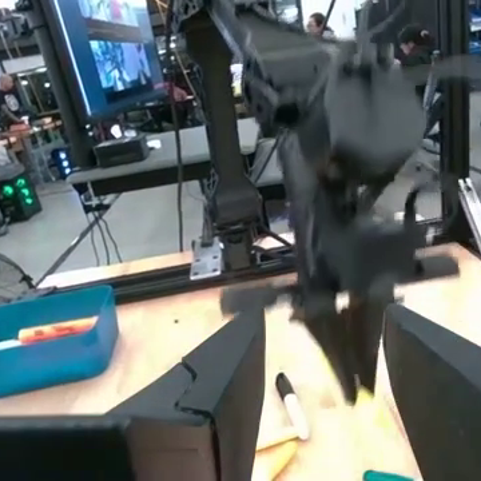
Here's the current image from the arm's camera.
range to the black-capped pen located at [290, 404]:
16.5 inches
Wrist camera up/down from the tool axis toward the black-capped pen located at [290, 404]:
down
